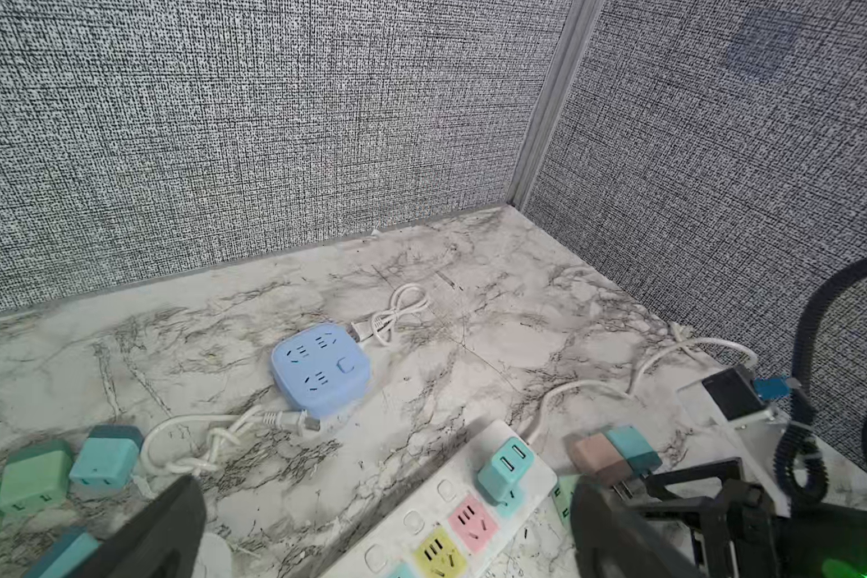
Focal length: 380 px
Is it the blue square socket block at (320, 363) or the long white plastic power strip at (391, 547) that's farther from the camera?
the blue square socket block

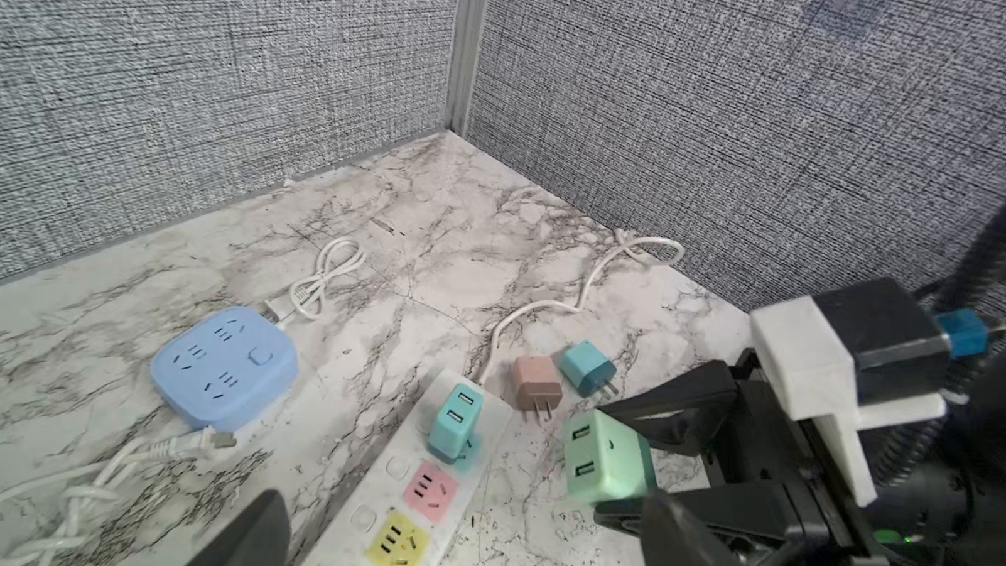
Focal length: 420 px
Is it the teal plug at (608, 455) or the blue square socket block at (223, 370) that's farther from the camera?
the blue square socket block

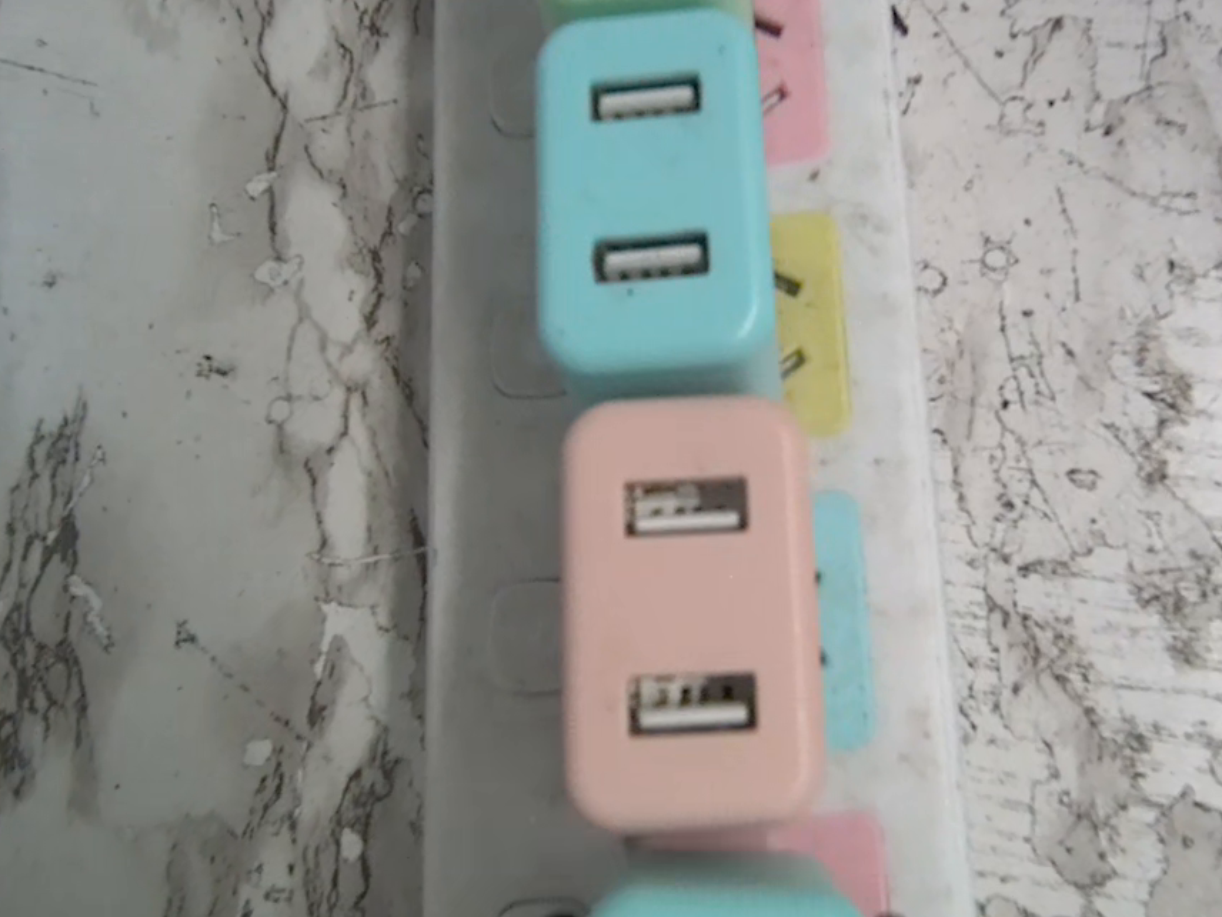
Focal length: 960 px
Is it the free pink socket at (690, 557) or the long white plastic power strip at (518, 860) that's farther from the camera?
the long white plastic power strip

